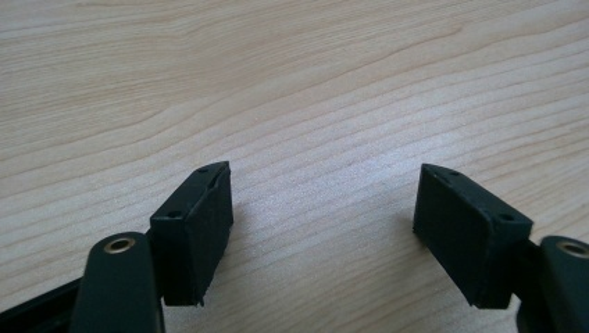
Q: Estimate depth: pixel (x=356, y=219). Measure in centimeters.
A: 10.6 cm
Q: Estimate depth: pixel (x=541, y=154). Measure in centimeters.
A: 12.0 cm
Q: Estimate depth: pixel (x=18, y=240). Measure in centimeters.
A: 10.2 cm
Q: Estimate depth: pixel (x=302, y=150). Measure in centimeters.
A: 12.1 cm
